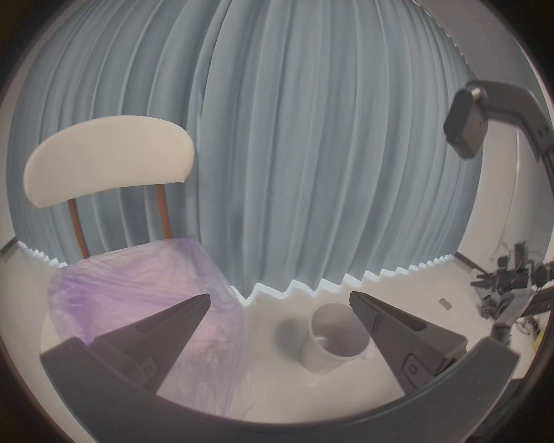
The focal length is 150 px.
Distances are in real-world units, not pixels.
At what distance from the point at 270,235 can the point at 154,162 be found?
0.541m

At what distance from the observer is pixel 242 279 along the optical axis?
669mm

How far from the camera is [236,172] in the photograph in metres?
0.572

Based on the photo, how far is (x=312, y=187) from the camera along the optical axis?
2.215 feet

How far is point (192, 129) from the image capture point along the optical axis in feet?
1.351

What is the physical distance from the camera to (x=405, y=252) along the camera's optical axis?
0.935 metres

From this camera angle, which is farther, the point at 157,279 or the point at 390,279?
the point at 390,279

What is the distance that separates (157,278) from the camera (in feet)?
0.775

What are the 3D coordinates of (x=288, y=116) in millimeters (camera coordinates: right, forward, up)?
(44, 499, 406)

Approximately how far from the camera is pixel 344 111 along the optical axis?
497mm

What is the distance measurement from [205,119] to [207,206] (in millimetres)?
311

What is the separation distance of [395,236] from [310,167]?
0.744m

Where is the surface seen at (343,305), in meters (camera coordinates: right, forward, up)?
(0.248, 0.488, -0.315)

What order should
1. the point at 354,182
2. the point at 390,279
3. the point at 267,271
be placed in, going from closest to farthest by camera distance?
the point at 354,182 < the point at 267,271 < the point at 390,279

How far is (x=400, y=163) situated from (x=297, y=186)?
0.586 m

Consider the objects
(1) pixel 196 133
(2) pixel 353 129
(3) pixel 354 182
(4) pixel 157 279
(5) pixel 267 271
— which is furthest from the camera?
(5) pixel 267 271

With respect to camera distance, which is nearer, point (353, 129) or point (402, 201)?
point (353, 129)

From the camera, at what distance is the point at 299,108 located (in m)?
0.477

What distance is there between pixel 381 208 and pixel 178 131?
37.08 inches

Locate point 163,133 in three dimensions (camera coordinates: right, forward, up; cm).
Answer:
(-28.8, 28.5, 22.5)

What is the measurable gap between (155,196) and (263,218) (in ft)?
1.526

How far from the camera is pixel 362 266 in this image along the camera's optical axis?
2.810ft

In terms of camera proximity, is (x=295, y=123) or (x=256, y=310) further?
(x=256, y=310)
